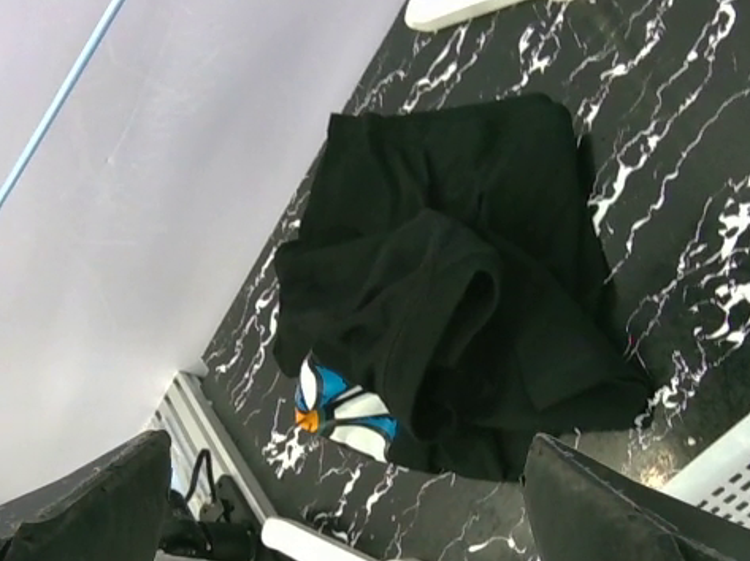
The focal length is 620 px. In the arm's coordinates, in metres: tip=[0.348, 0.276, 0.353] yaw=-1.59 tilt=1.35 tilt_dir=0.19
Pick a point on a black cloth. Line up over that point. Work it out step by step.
Black cloth: at (443, 271)
Where the gripper would land: (724, 553)
Gap right in the picture: about -0.091 m
Gap up in the picture: about 0.171 m
Picture right, in the arm's axes = (cos(yaw), sin(yaw)) = (cos(-1.59), sin(-1.59)) = (-0.019, -1.000)
Picture up, in the arm's axes = (-sin(yaw), cos(yaw)) = (1.000, -0.019)
Move = gap right * picture right + gap up * picture up = -0.091 * (-0.019, -1.000) + 0.171 * (1.000, -0.019) = (0.173, 0.088) m
New position = tip + move = (0.348, 0.276) + (0.173, 0.088) = (0.521, 0.364) m
Length of the move = sqrt(0.173^2 + 0.088^2) = 0.194 m
Lined up before moving (within 0.02 m)? 0.194 >= 0.02, so no
